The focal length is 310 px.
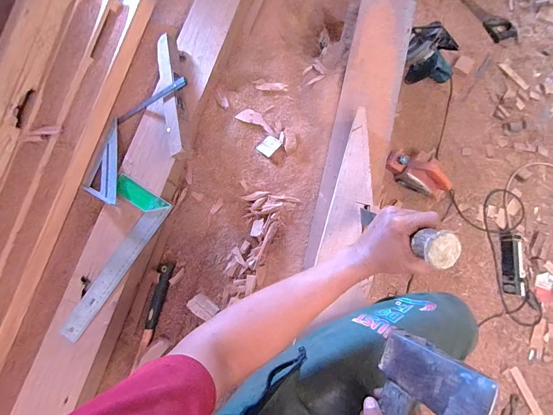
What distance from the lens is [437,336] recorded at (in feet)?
1.620

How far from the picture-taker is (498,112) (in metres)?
1.491

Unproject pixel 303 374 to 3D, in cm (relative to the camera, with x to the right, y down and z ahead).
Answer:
(3.9, 24.2, 45.4)

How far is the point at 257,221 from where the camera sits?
0.675 meters

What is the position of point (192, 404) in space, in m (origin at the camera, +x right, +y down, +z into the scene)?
(-0.072, 0.167, 0.266)

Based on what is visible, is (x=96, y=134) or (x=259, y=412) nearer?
(x=259, y=412)

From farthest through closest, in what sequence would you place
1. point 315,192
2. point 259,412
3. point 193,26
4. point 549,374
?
point 549,374, point 193,26, point 315,192, point 259,412

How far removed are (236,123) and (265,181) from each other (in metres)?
0.154

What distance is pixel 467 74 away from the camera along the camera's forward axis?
1507 mm

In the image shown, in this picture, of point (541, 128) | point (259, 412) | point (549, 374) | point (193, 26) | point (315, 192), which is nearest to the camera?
point (259, 412)

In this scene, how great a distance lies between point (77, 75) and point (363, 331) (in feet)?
2.625

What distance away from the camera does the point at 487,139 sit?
4.746 ft

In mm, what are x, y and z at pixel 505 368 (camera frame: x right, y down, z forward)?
(953, 670, 1302)

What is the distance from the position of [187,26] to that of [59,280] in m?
0.669

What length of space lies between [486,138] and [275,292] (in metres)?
1.495

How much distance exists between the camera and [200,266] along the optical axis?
0.670 metres

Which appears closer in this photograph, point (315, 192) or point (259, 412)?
point (259, 412)

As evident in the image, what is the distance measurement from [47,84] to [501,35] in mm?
2002

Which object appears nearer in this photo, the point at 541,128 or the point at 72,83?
the point at 72,83

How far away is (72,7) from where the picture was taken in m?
0.738

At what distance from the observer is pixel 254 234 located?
65.5 centimetres

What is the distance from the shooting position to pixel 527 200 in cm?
142.0

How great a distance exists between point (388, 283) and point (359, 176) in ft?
2.916
